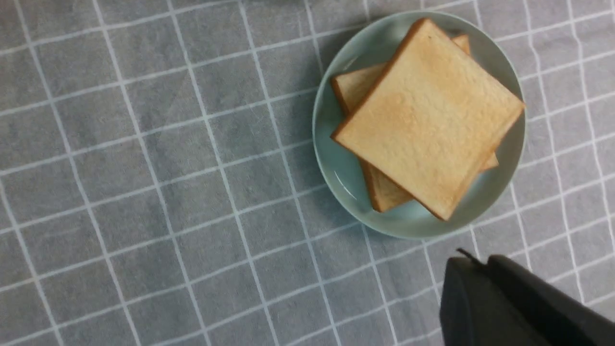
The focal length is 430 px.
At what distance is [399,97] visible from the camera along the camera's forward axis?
0.328 meters

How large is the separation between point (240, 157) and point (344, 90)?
0.093m

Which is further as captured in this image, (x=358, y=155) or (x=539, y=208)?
(x=539, y=208)

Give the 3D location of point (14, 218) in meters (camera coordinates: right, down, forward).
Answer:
(-0.197, 0.027, 0.289)

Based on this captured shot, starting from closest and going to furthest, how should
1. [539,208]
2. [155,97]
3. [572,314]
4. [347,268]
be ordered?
[572,314] < [155,97] < [347,268] < [539,208]

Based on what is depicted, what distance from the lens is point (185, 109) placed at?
12.49 inches

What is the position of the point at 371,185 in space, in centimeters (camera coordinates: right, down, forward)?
(4.9, 0.6, 34.6)

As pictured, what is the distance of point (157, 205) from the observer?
0.315m

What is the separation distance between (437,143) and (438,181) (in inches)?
1.18

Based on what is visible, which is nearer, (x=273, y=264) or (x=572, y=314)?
(x=572, y=314)

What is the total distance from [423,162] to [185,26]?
20.4cm

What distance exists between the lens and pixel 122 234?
0.309 meters

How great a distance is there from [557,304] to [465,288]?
1.7 centimetres

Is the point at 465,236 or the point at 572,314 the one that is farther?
the point at 465,236

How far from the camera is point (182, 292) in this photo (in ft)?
1.062

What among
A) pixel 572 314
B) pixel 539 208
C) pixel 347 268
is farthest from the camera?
pixel 539 208

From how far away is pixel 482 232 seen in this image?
40.3 centimetres

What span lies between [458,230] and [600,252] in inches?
7.63

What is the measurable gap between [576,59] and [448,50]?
0.586ft

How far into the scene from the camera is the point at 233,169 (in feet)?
1.083

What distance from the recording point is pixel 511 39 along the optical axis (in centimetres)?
40.3

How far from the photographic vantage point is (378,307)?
0.375m

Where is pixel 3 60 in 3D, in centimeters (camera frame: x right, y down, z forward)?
(-20.0, -7.7, 28.2)
